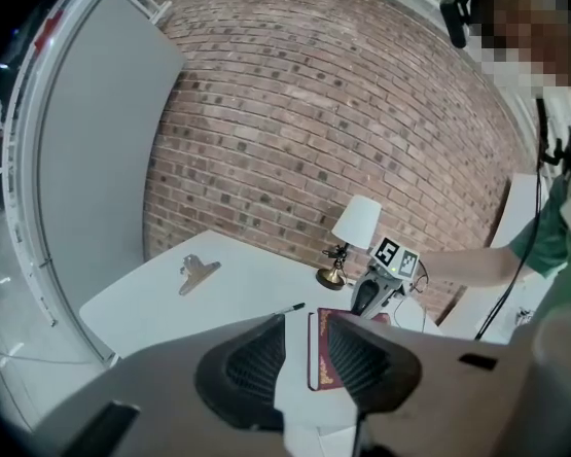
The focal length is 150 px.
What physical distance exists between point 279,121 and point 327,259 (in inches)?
25.96

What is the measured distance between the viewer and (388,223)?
25.67 inches

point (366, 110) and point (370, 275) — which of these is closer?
point (370, 275)

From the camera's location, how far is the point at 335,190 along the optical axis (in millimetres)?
638

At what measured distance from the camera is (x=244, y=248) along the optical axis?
68.2 centimetres

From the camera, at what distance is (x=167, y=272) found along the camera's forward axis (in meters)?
0.39

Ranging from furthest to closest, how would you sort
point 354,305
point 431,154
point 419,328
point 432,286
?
point 432,286 → point 431,154 → point 419,328 → point 354,305

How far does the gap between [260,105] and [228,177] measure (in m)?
0.34

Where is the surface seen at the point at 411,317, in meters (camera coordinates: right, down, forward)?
(0.587, 0.423, 0.524)

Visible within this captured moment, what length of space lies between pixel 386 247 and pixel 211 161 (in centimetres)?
73.9

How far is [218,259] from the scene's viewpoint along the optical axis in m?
0.54

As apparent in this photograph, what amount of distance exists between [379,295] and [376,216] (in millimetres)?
334

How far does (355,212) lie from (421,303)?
916 mm

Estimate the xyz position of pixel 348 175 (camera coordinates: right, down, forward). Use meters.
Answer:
(0.265, -0.232, 0.615)

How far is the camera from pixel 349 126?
0.56 m

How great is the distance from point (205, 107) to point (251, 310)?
83.9cm

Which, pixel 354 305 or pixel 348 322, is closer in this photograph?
pixel 348 322

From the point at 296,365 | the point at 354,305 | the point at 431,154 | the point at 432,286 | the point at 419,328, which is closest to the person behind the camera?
the point at 296,365

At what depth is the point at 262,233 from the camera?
71.5 centimetres

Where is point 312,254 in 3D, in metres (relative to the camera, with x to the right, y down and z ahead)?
(0.127, 0.126, 0.725)

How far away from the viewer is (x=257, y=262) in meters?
0.61

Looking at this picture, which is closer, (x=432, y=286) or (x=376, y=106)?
(x=376, y=106)

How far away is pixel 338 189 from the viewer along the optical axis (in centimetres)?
63.5
